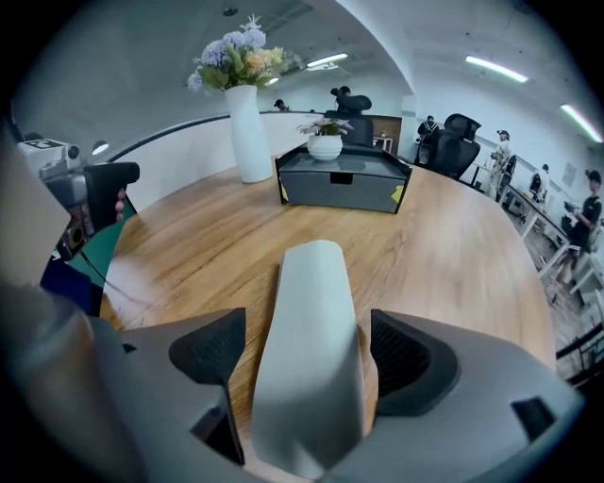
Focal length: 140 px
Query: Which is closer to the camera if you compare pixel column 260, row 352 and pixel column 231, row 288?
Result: pixel column 260, row 352
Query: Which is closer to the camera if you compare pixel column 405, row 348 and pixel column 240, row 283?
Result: pixel column 405, row 348
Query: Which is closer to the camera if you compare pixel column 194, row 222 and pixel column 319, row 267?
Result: pixel column 319, row 267
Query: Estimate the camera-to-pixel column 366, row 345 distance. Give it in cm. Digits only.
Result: 9.1
